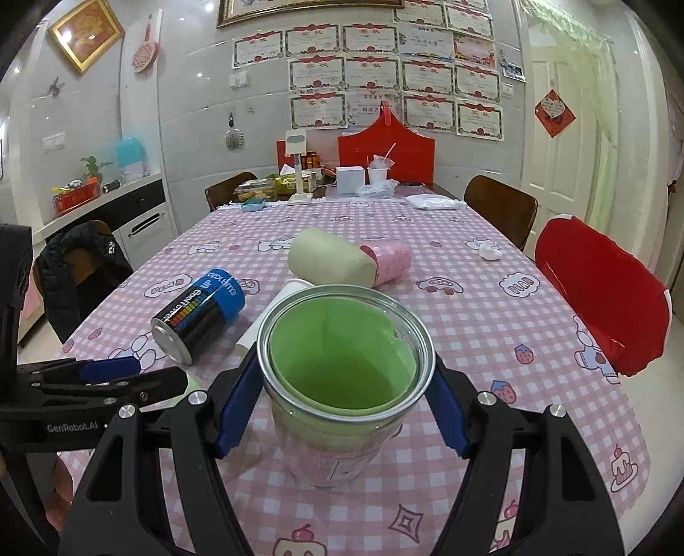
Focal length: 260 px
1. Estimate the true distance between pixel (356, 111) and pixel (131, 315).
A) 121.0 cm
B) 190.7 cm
A
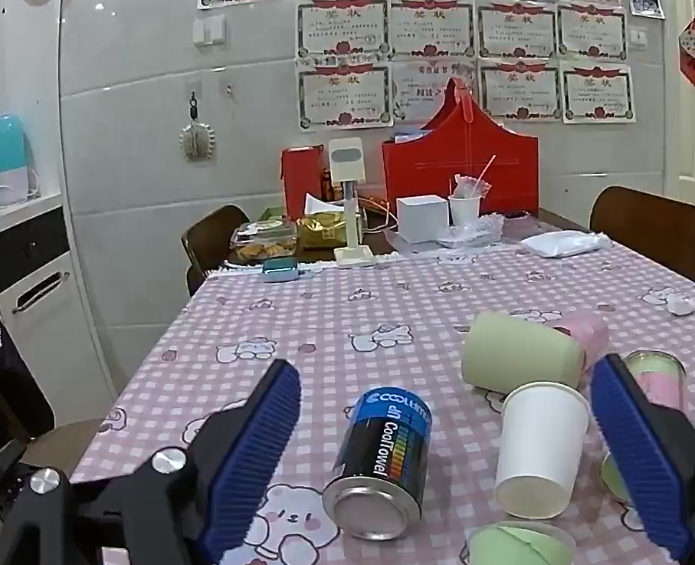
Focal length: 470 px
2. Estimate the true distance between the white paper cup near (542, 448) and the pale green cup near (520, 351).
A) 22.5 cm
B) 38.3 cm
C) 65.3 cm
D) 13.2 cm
D
